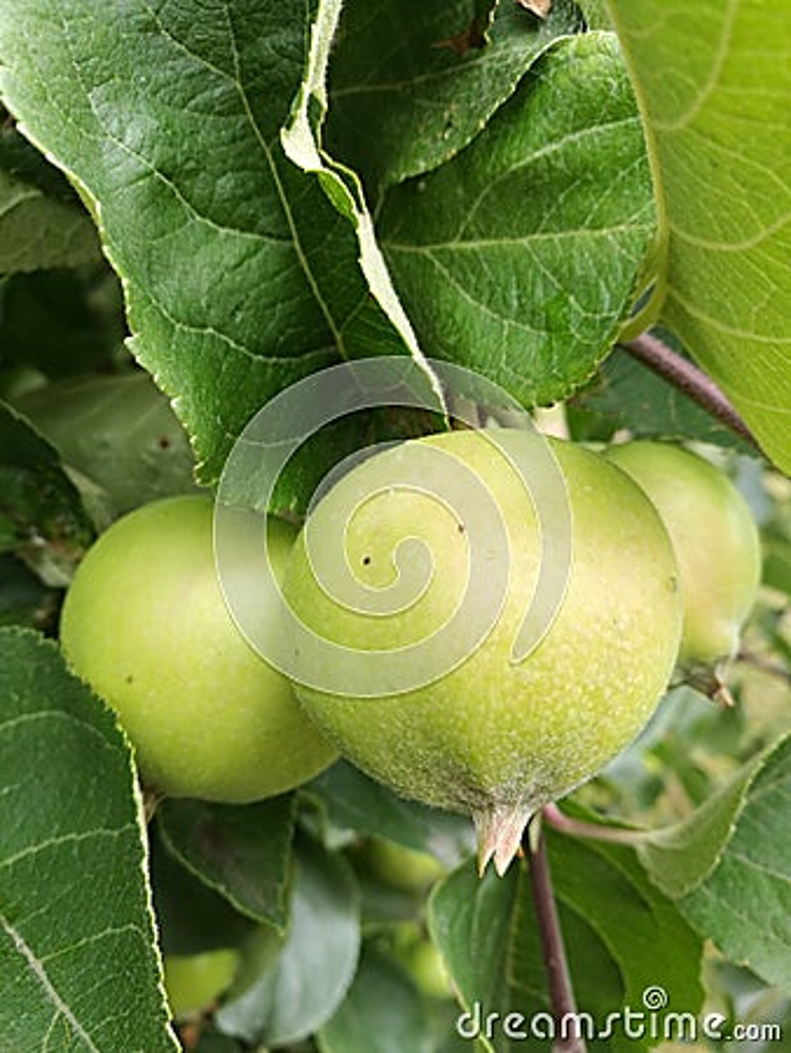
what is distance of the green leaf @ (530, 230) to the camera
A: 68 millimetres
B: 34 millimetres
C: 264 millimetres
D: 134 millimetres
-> C
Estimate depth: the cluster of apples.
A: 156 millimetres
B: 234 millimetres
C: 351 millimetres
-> B
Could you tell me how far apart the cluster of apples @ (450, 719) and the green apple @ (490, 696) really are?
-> 5 millimetres
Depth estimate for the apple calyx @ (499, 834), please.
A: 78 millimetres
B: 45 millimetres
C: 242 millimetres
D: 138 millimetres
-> C
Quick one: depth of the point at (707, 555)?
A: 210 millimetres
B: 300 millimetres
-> B
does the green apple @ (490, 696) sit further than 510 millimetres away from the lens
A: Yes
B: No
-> B
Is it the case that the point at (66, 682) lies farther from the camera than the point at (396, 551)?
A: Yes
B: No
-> A
